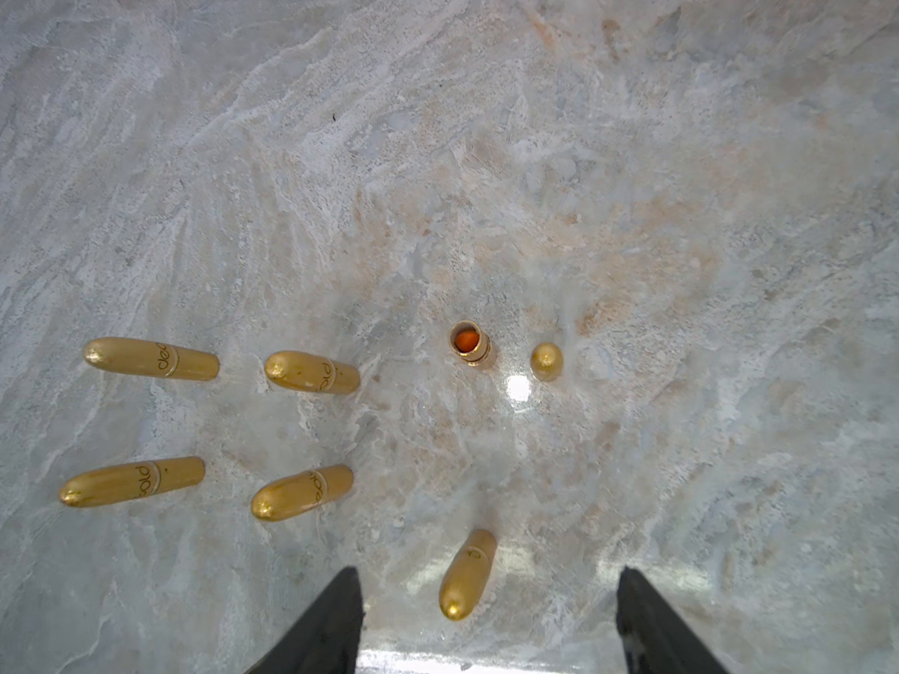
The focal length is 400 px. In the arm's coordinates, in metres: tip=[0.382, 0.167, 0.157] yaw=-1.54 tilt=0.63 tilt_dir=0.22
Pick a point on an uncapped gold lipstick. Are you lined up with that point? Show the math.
Uncapped gold lipstick: pixel (471, 344)
Spot straight below the gripper: (529, 491)
Gap right in the picture ≈ -0.025 m
Gap up in the picture ≈ 0.072 m
Picture right, in the arm's axes = (cos(yaw), sin(yaw)) = (cos(-1.54), sin(-1.54)) = (0.031, -1.000)
Picture up, in the arm's axes = (-sin(yaw), cos(yaw)) = (1.000, 0.031)
Move = gap right × picture right + gap up × picture up = -0.025 × (0.031, -1.000) + 0.072 × (1.000, 0.031) = (0.071, 0.027) m
New position = tip + move = (0.382, 0.167) + (0.071, 0.027) = (0.453, 0.194) m
Distance to move = √(0.071² + 0.027²) = 0.076 m
Lined up (within 0.02 m)? 0.076 ≥ 0.02, so no
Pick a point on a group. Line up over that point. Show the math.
Group: pixel (312, 371)
Spot straight below the gripper: (529, 491)
Gap right in the picture ≈ -0.108 m
Gap up in the picture ≈ 0.060 m
Picture right, in the arm's axes = (cos(yaw), sin(yaw)) = (cos(-1.54), sin(-1.54)) = (0.031, -1.000)
Picture up, in the arm's axes = (-sin(yaw), cos(yaw)) = (1.000, 0.031)
Move = gap right × picture right + gap up × picture up = -0.108 × (0.031, -1.000) + 0.060 × (1.000, 0.031) = (0.057, 0.110) m
New position = tip + move = (0.382, 0.167) + (0.057, 0.110) = (0.439, 0.277) m
Distance to move = √(0.057² + 0.110²) = 0.124 m
Lined up to begin with (within 0.02 m)? 0.124 ≥ 0.02, so no
